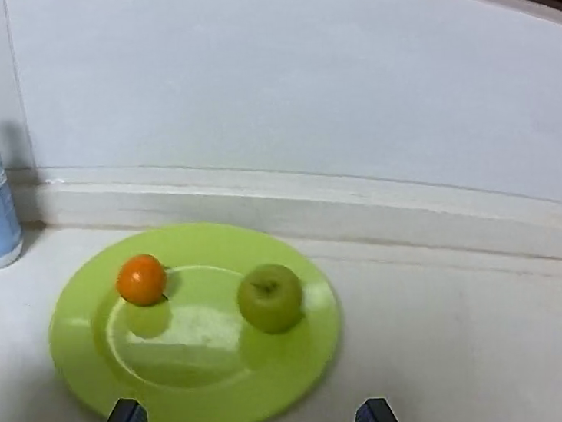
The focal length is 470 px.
<question>Turning the picture 90 degrees clockwise into portrait, which half would hold the lime-green plate seen at (83, 360), the top or bottom?</question>
<answer>top</answer>
<question>Which would you need a bigger bag to carry, the green apple or the lime-green plate seen at (83, 360)?</question>
<answer>the lime-green plate</answer>
<question>Which one is the better candidate to be covered up by placing the other over it, the lime-green plate seen at (83, 360) or the green apple?</question>
<answer>the green apple</answer>
